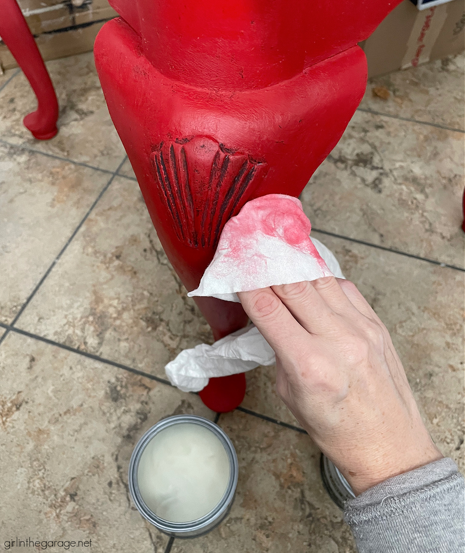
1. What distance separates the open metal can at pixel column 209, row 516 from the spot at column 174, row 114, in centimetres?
34.1
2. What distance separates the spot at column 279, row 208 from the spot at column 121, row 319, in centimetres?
35.6
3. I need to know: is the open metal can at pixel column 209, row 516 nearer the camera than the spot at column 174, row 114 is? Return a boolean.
false
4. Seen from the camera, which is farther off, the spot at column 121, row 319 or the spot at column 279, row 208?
spot at column 121, row 319
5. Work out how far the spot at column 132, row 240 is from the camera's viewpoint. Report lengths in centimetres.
74.8
